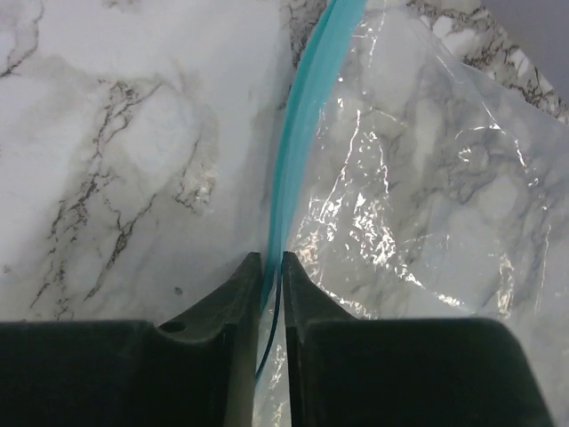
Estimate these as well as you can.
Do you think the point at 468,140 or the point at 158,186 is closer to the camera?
I'd say the point at 158,186.

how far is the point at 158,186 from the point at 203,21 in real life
Best guess: 2.9 inches.

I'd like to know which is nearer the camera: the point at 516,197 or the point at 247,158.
The point at 247,158 is nearer.

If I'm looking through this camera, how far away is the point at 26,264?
The depth is 5.0 inches.

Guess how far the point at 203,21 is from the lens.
The camera is 5.9 inches from the point at 203,21.

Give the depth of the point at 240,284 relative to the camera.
It's about 4.2 inches away.

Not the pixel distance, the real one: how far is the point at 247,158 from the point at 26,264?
Somewhere around 3.7 inches.

